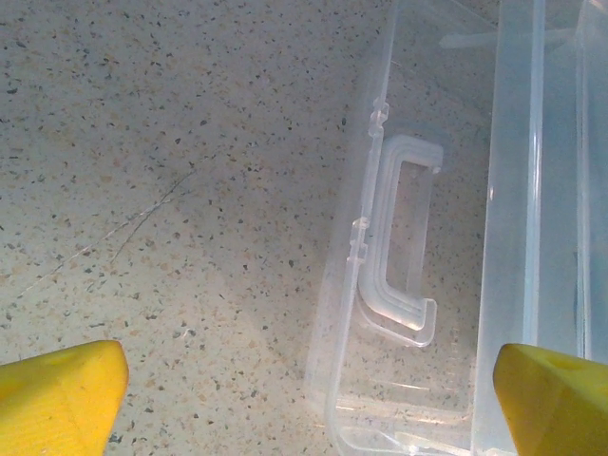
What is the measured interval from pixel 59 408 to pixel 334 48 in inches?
10.19

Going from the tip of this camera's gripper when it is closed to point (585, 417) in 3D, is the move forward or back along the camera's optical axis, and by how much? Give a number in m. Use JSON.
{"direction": "back", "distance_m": 0.029}

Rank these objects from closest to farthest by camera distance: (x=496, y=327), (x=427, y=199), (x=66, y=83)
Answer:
1. (x=496, y=327)
2. (x=66, y=83)
3. (x=427, y=199)

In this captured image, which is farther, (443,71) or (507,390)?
(443,71)

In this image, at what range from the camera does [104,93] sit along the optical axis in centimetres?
19.5

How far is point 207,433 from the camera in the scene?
0.186 m

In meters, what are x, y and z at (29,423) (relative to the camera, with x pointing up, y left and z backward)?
(-0.034, 0.048, -0.064)

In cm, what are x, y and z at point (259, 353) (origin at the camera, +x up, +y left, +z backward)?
(-7.0, 2.4, -20.4)

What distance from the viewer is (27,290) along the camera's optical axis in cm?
16.8

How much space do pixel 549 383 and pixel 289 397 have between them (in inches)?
6.21

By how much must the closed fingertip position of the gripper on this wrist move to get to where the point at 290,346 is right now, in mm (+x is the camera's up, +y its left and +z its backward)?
(-34, 9, -118)

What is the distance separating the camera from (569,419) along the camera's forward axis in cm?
6.8

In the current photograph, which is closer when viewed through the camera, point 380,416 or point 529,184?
point 529,184

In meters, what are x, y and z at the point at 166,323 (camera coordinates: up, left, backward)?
(-0.049, 0.070, -0.188)

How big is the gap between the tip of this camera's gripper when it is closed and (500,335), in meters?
0.065

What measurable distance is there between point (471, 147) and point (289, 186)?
16.5cm

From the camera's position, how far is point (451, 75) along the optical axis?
0.994 feet

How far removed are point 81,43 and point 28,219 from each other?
98 mm

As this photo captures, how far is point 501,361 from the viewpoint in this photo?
0.296ft

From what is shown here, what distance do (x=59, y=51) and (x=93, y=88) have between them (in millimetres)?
24

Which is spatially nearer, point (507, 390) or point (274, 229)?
point (507, 390)

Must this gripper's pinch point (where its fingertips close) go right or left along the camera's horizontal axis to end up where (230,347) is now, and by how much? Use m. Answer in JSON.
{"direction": "left", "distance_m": 0.041}

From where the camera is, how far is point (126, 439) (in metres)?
0.172

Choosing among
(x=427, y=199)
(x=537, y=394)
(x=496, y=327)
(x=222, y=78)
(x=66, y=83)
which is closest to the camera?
(x=537, y=394)

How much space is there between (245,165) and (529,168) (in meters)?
0.148

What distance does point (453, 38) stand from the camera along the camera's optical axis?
0.311 metres

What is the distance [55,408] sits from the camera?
7.0 centimetres
